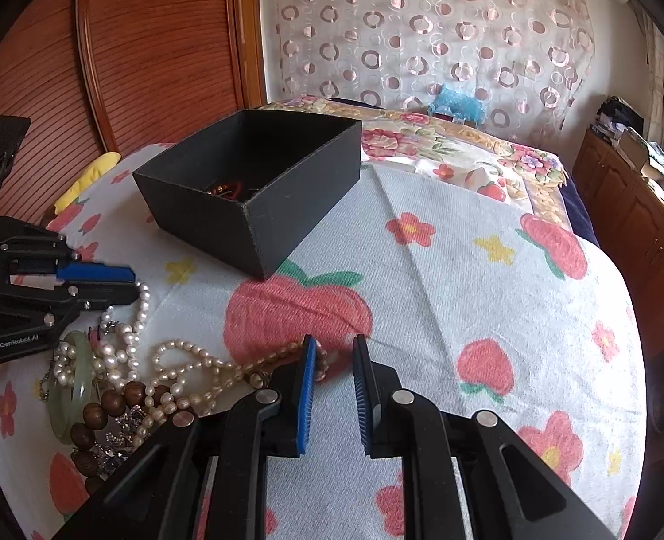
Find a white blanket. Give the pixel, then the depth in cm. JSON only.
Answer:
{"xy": [447, 289], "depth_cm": 15.0}

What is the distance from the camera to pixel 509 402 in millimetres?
103

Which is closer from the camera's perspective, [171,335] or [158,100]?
[171,335]

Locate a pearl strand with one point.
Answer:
[195, 365]

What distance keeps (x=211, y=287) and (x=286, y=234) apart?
0.184ft

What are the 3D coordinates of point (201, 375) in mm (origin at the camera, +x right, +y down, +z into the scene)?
(-66, 52, 118)

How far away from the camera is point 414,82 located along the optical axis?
58.79 inches

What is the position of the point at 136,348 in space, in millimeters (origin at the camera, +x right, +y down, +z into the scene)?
(-115, 45, 126)

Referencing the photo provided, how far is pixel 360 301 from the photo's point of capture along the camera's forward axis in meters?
0.146

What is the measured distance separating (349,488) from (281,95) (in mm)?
2432

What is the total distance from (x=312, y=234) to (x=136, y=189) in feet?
0.773

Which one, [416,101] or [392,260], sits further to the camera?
[416,101]

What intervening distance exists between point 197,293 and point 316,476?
0.121 metres

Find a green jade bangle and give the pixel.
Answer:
(77,387)

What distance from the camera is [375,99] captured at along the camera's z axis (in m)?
1.697

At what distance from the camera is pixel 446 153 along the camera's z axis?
0.871 meters

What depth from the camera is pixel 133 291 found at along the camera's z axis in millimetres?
143

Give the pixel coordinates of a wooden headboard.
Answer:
(159, 59)

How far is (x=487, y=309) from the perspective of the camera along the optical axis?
14.0 cm

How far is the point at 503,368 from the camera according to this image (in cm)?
11.5

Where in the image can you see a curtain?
(425, 45)

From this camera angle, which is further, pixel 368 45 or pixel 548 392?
pixel 368 45
